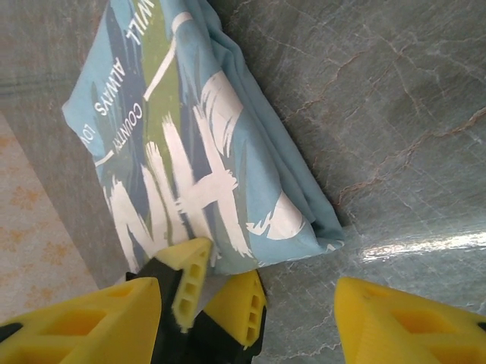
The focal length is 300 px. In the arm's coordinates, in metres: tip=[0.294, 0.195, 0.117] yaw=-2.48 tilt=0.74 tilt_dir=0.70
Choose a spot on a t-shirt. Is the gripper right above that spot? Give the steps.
T-shirt: pixel (190, 152)
Going straight down, the gripper lands at: (371, 181)
Gap right in the image ≈ -0.106 m
Gap up in the image ≈ 0.000 m
Image right, in the arm's axes = (cos(yaw), sin(yaw)) = (cos(-2.48), sin(-2.48)) = (-0.789, -0.614)
Image up, in the arm's axes = (-sin(yaw), cos(yaw)) = (0.614, -0.789)
Move = gap right × image right + gap up × image up = -0.106 × (-0.789, -0.614) + 0.000 × (0.614, -0.789) = (0.084, 0.065) m
Goal = tip + move = (0.294, 0.195) + (0.084, 0.065) = (0.378, 0.260) m
Distance to move = √(0.084² + 0.065²) = 0.106 m
Lined up (within 0.02 m)? 0.106 ≥ 0.02, so no
